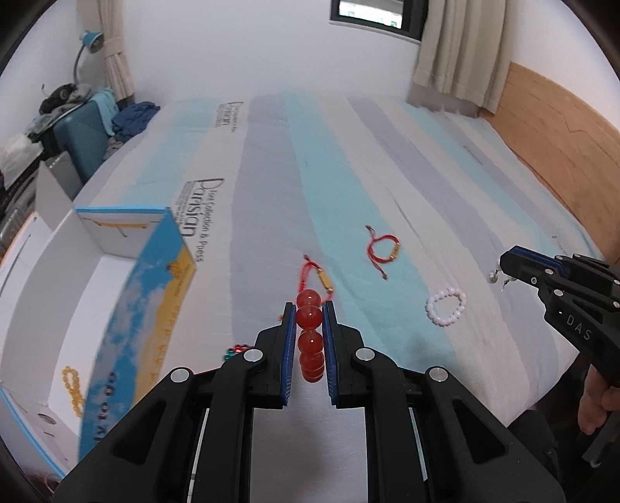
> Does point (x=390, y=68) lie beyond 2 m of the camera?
No.
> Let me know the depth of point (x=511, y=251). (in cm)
13.8 cm.
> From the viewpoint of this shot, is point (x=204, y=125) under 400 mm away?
No.
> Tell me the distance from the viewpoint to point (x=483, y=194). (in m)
0.579 m.
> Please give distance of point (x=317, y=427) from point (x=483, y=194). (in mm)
753 mm.
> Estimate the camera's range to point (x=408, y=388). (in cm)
6.3 cm.
